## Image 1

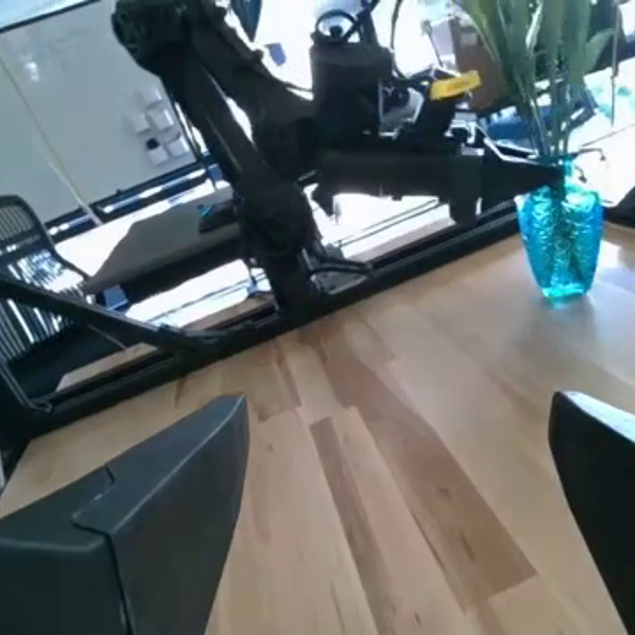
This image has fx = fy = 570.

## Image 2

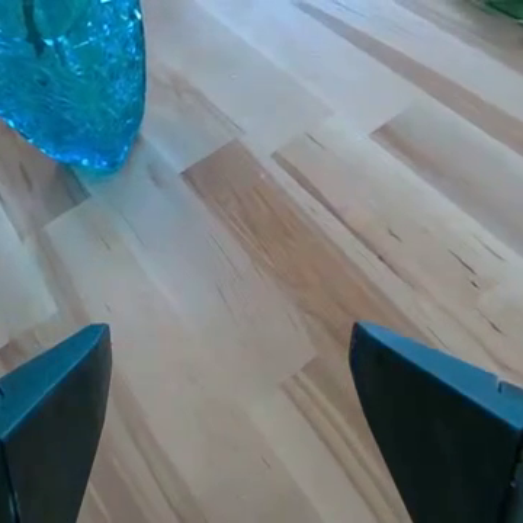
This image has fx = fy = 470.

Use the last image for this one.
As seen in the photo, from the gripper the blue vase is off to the left.
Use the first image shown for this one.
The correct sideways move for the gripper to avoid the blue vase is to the left.
